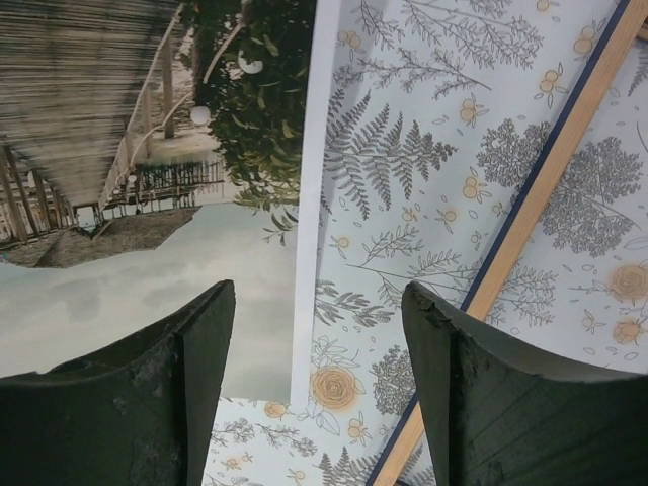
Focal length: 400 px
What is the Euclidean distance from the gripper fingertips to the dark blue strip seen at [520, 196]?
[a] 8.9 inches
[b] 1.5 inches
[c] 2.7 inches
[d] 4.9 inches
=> a
